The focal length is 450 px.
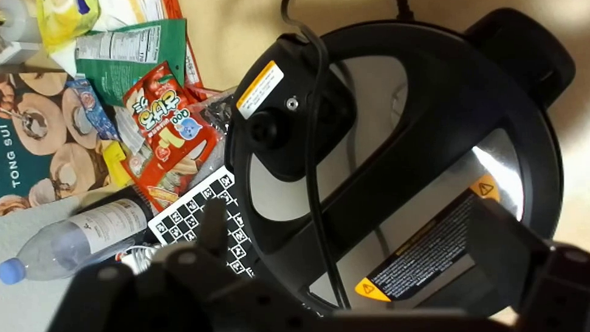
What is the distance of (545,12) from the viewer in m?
0.518

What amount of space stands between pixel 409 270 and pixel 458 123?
11.9cm

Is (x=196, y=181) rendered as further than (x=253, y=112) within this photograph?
Yes

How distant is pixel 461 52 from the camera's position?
12.69 inches

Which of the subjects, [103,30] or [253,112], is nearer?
[253,112]

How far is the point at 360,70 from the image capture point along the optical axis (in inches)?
13.53

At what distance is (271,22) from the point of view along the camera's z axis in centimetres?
63.6

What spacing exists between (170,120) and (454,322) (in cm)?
62.7

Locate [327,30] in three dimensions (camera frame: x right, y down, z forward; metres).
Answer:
(0.043, -0.183, 0.610)

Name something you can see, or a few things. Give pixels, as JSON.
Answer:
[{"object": "thin black power cord", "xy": [309, 152]}]

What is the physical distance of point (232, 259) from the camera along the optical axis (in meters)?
0.693

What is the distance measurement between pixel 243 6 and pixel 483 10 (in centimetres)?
31.8

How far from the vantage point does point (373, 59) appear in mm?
339

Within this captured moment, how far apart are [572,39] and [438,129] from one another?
1.047ft

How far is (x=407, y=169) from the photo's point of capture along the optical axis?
300mm

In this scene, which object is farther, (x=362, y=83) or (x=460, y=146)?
(x=362, y=83)

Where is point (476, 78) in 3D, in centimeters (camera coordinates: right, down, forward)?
(12.4, -6.0, 31.5)

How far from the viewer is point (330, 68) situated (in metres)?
0.353
